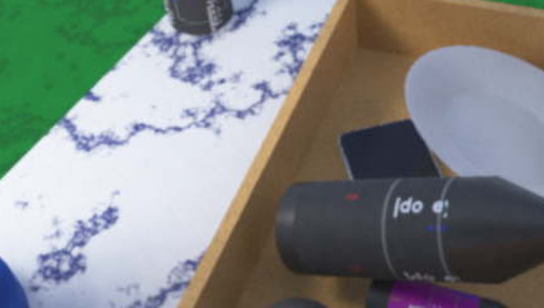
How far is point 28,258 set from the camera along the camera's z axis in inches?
24.24

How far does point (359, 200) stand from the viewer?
48.5 cm

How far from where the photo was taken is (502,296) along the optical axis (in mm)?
541

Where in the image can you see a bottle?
[430, 229]

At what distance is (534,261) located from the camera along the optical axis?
0.433 meters

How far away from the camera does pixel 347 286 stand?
1.844 feet

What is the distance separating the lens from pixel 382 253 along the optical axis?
1.545ft

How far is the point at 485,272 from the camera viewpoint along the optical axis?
43.9cm

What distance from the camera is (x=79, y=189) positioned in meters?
0.656
